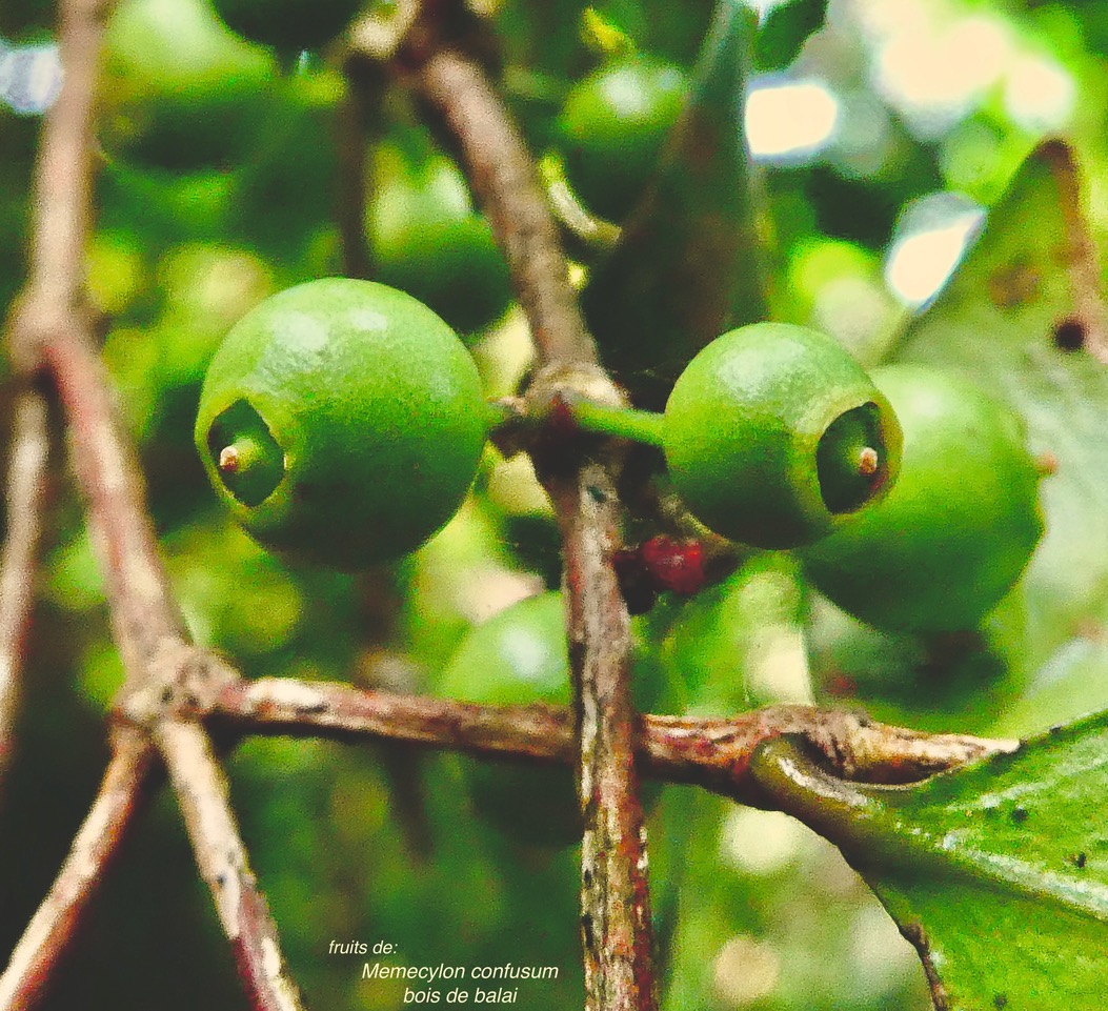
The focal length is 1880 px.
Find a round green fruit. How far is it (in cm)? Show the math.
Location: (341, 422)
Edge pixels: (255, 307), (427, 534)
Size in pixels = √((427 - 255)² + (534 - 307)²) = 285 px
Actual size ≈ 1.0 cm
Depth = focal length × actual size / size in pixels = 1880 × 1.0 / 285 = 6.6 cm
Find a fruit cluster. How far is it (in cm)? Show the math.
Location: (728, 438)
Edge pixels: (203, 398), (1033, 498)
Size in pixels = √((1033 - 203)² + (498 - 398)²) = 836 px
Actual size ≈ 3.0 cm
Depth = focal length × actual size / size in pixels = 1880 × 3.0 / 836 = 6.7 cm
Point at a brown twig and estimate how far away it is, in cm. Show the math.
Location: (555, 733)
Edge pixels: (194, 711), (1008, 750)
Size in pixels = √((1008 - 194)² + (750 - 711)²) = 815 px
Actual size ≈ 3.0 cm
Depth = focal length × actual size / size in pixels = 1880 × 3.0 / 815 = 6.9 cm
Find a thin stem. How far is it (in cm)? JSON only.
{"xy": [619, 422], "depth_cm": 7.1}
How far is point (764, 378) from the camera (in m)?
0.065
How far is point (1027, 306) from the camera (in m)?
0.089
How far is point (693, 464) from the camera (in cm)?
6.6
